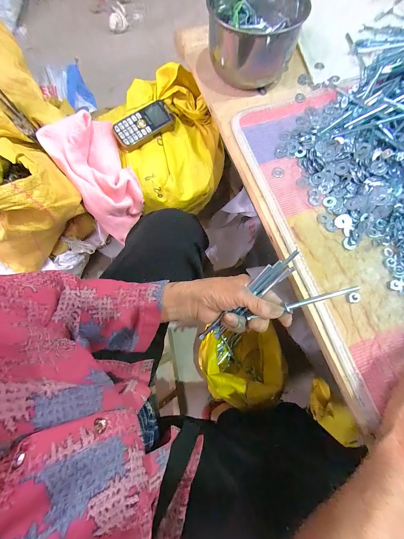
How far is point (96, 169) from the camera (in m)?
0.402
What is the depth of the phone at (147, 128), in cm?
44.7
